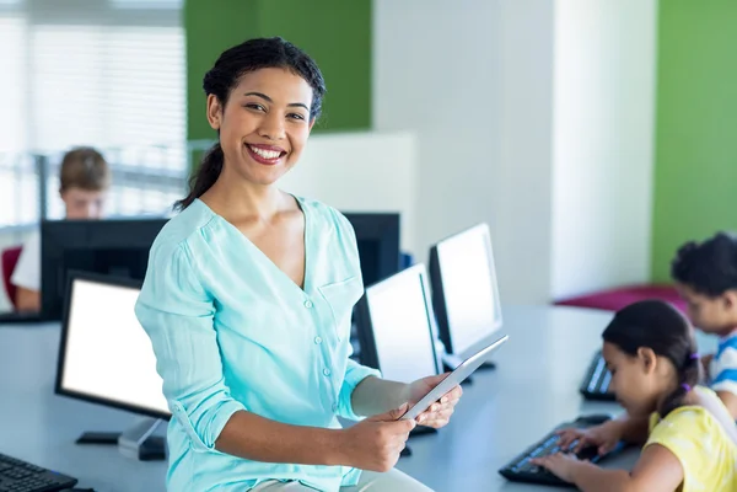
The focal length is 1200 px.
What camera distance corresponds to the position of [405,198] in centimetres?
591

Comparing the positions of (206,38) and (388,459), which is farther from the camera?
(206,38)

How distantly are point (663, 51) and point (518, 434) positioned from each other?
11.6 ft

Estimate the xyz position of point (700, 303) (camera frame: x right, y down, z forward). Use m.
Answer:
(0.80, 0.14, 2.90)

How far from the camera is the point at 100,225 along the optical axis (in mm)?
3102

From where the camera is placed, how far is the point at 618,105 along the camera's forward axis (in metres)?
5.61

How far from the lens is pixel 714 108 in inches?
218

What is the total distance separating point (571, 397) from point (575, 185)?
2698 millimetres

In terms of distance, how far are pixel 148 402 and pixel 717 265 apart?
4.52 ft

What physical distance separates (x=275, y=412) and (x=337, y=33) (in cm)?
524

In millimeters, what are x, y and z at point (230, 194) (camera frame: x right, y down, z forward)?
(-212, -78, 1850)

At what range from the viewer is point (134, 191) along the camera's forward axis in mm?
7324

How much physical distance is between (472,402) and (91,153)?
1789 millimetres

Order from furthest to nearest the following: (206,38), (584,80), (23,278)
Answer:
1. (206,38)
2. (584,80)
3. (23,278)

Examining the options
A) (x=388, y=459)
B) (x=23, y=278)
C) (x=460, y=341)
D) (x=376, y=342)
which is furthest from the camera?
(x=23, y=278)

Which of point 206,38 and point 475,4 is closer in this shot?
point 475,4

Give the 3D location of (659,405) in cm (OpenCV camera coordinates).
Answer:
(57, 31, 236)

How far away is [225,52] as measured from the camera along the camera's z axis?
182cm

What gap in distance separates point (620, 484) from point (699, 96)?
3776 millimetres

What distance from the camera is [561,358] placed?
325 cm

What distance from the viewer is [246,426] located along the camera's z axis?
171 cm

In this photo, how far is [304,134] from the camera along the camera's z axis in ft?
6.02

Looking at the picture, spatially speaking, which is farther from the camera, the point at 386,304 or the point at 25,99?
the point at 25,99
